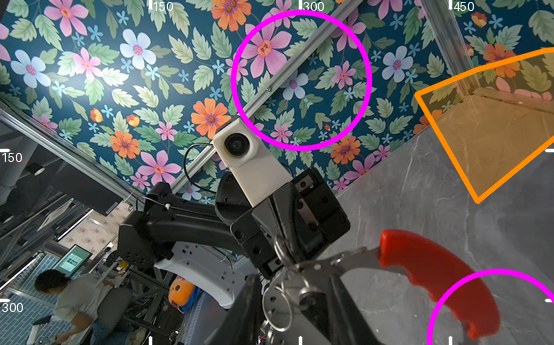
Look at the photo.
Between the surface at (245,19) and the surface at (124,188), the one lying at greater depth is the surface at (124,188).
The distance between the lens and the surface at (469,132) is 18.3 inches.
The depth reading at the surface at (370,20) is 20.5 inches.
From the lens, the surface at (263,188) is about 8.6 inches away.
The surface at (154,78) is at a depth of 23.8 inches.
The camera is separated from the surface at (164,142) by 27.3 inches.
